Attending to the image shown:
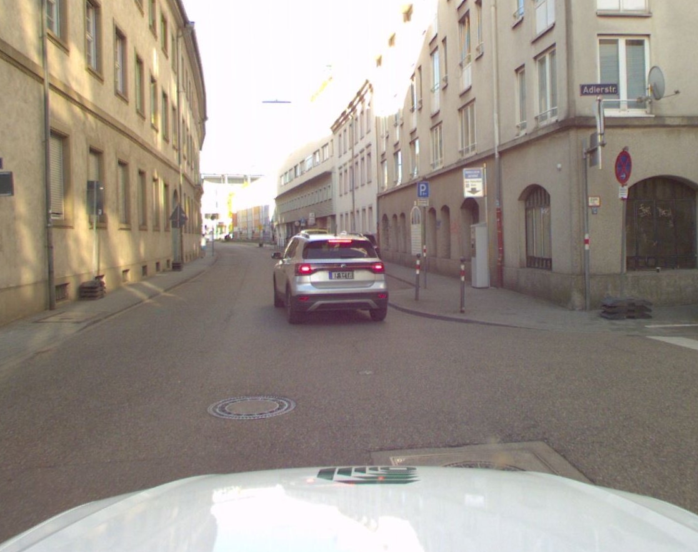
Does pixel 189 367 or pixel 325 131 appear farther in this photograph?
pixel 325 131

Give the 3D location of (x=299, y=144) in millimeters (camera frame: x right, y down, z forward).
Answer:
(-5284, -13959, 63990)

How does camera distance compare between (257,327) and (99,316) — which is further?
(99,316)

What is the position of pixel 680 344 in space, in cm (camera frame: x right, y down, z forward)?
(434, 86, 793)

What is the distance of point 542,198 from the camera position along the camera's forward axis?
13.4 metres

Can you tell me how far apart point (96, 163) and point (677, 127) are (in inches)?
589

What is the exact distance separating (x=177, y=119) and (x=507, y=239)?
74.0 feet

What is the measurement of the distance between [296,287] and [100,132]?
10517 mm

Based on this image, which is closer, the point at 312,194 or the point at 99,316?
the point at 99,316

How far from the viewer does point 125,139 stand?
20.2m

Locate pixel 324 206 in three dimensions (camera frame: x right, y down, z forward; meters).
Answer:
(-2.09, -5.98, 51.86)

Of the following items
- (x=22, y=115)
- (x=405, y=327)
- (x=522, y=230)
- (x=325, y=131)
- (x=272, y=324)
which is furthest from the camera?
(x=325, y=131)

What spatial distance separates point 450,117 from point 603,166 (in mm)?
8319

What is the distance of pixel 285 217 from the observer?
245 feet

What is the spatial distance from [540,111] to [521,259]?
3517mm

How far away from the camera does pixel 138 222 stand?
21.7 m

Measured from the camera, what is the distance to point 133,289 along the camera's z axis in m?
18.0

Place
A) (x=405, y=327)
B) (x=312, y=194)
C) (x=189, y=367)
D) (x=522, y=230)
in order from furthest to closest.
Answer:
1. (x=312, y=194)
2. (x=522, y=230)
3. (x=405, y=327)
4. (x=189, y=367)

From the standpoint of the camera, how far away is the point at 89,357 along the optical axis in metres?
8.18

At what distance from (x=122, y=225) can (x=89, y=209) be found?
3890mm

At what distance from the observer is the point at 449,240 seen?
2099cm

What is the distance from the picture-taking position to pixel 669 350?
7439mm

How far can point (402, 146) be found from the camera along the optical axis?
87.0 ft
